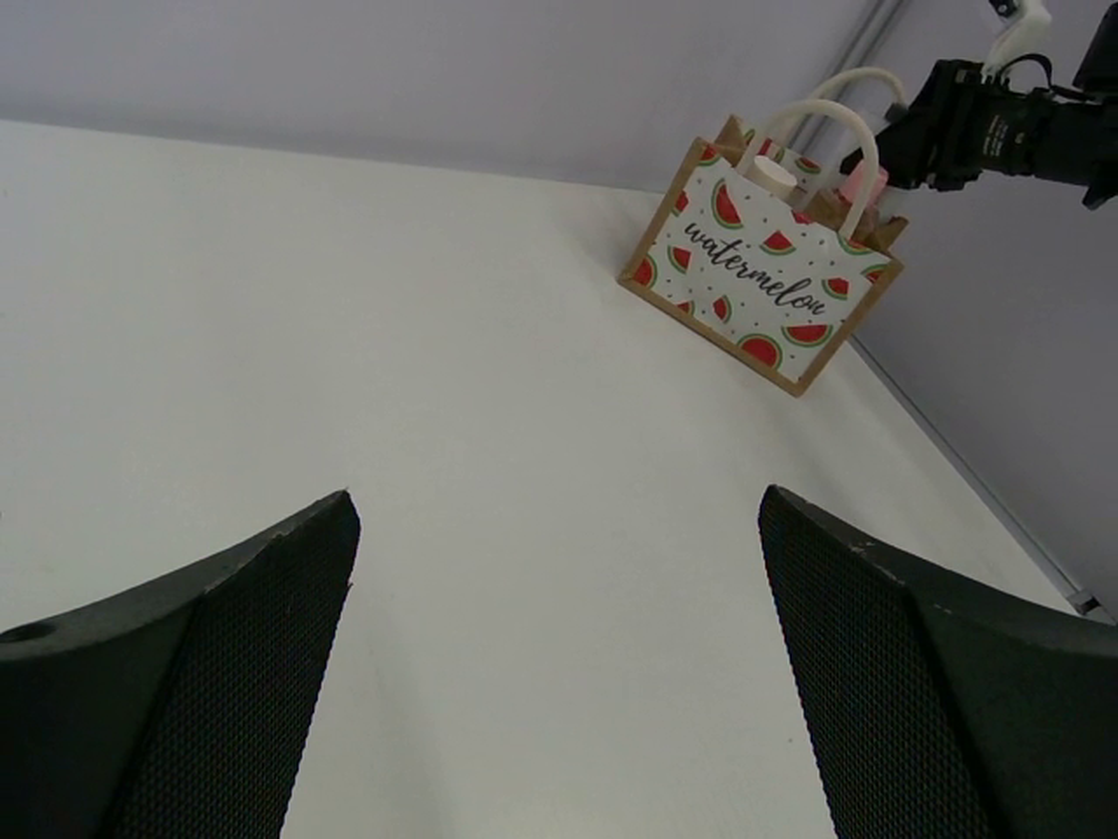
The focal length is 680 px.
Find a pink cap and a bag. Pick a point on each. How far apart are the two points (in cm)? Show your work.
Pink cap: at (851, 184), depth ≈ 59.2 cm
Bag: at (771, 280), depth ≈ 63.3 cm
Gap across the image ≈ 9.6 cm
Depth gap = 63.3 - 59.2 = 4.1 cm
Straight-line distance = √(gap across the image² + depth gap²) = √(9.6² + 4.1²) = 10.4 cm
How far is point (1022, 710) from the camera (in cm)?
6.2
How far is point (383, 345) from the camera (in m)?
0.512
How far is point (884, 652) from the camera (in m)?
0.090
